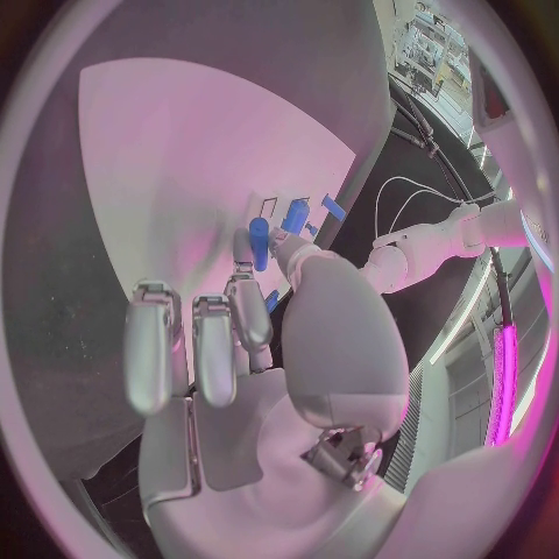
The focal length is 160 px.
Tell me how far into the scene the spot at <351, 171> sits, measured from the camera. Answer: ~302 mm
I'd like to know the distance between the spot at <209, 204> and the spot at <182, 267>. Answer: ~45 mm
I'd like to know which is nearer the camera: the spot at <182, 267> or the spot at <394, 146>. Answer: the spot at <182, 267>
